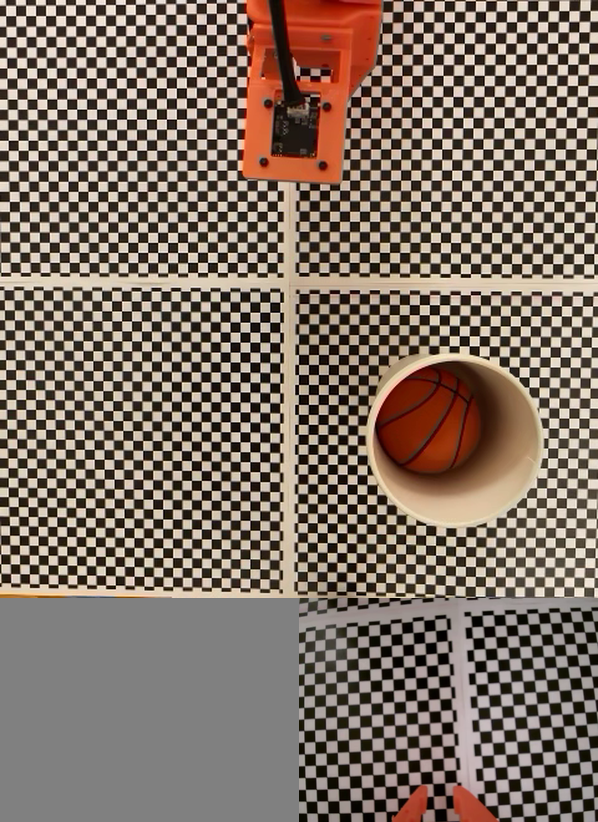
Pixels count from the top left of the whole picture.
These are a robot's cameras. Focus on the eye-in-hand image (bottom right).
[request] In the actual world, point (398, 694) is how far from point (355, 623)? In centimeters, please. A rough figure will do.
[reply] Approximately 5 centimeters.
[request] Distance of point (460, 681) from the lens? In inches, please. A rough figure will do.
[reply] 3 inches from the camera.
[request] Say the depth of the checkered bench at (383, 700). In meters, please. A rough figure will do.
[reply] I'd estimate 0.09 meters.
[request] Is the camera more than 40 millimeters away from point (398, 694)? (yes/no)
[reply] yes
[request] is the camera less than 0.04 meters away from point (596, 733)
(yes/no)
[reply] no
